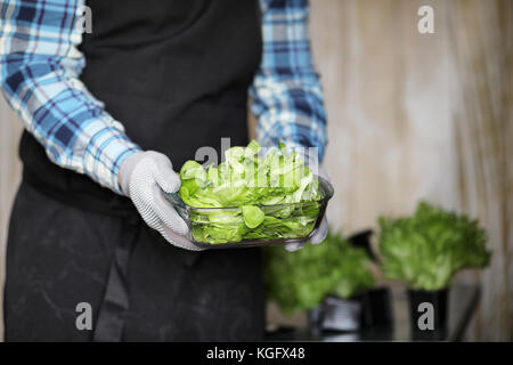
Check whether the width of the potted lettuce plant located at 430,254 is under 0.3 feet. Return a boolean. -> False
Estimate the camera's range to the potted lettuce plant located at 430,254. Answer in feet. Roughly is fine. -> Estimated at 7 feet.
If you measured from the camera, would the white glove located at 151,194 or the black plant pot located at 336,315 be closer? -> The white glove, it seems.
